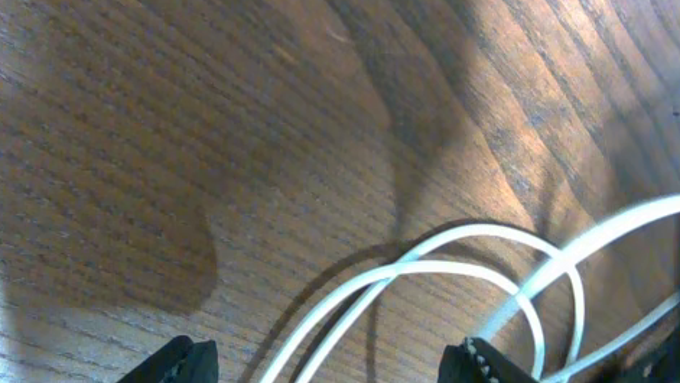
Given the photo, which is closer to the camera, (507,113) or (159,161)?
(159,161)

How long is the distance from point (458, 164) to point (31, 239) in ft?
0.331

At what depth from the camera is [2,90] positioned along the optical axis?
7.8cm

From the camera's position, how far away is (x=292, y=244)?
112 mm

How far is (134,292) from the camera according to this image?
9.8 cm

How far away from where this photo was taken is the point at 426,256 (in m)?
0.132

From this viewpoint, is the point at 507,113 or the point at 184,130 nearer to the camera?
the point at 184,130

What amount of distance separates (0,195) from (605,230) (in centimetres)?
17.8

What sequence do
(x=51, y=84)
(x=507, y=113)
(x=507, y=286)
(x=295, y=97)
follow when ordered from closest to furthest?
1. (x=51, y=84)
2. (x=295, y=97)
3. (x=507, y=113)
4. (x=507, y=286)

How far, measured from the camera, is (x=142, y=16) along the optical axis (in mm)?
85

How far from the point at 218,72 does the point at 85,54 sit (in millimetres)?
24

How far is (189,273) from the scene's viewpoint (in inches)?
4.02

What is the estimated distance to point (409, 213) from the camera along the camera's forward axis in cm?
12.5

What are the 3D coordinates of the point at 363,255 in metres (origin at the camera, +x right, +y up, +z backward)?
(0.006, -0.017, -0.122)

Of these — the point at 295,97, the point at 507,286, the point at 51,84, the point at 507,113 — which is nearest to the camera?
the point at 51,84

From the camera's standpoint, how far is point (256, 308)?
0.368 ft

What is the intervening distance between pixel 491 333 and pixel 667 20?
0.115 meters

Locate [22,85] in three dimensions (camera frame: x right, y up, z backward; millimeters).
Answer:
(-55, 18, -79)

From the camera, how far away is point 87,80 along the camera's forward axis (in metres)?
0.083

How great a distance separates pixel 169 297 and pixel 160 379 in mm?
29

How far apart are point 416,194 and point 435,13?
0.147 ft

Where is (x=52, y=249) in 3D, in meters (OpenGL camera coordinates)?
(-0.055, -0.011, -0.088)
